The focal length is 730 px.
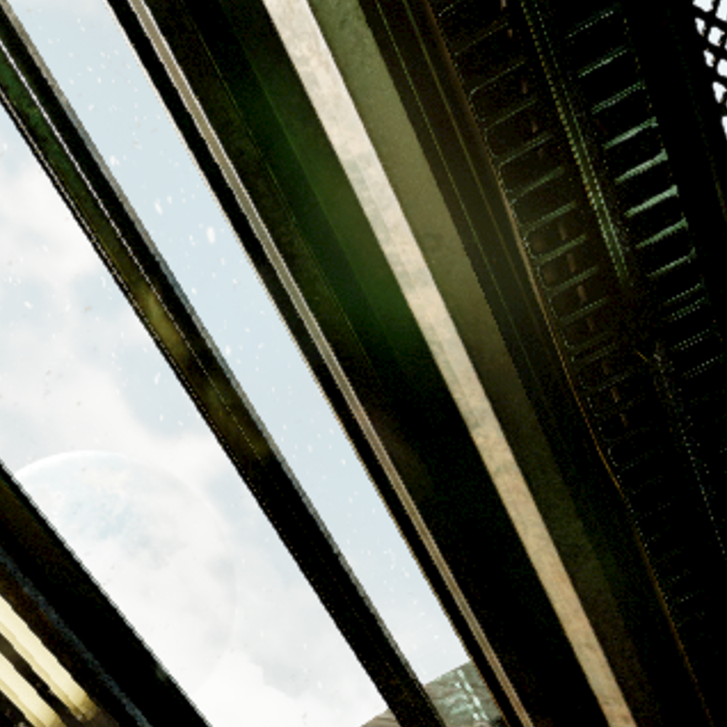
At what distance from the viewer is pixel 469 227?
1.62 meters

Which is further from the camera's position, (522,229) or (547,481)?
(547,481)

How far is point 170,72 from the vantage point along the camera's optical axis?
5.33 ft

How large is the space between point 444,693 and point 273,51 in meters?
2.65

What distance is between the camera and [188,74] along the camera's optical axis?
1614mm

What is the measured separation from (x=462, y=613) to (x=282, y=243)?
4.39 ft

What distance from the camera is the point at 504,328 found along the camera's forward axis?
5.65 feet

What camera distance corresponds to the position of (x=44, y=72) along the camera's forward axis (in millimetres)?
1744

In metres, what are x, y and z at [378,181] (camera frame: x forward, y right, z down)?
(1.62, 0.02, -0.40)

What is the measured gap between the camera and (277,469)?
230 centimetres

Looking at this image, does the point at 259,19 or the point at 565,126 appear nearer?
the point at 259,19

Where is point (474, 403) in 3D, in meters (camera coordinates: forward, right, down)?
(1.88, 0.26, 0.10)

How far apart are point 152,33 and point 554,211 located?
3.17 feet

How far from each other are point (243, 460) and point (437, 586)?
727 mm

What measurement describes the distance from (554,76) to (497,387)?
695 mm

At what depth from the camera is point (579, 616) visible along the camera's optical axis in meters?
2.19

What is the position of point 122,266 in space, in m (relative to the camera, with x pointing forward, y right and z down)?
(1.99, -0.68, -0.28)

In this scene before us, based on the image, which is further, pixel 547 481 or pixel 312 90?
pixel 547 481

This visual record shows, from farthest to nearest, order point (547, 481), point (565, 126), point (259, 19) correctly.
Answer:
1. point (547, 481)
2. point (565, 126)
3. point (259, 19)

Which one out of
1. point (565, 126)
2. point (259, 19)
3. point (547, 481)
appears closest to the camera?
point (259, 19)

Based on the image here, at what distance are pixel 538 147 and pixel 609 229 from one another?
0.25 metres

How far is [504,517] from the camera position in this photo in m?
2.07

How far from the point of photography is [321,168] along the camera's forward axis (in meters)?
1.64
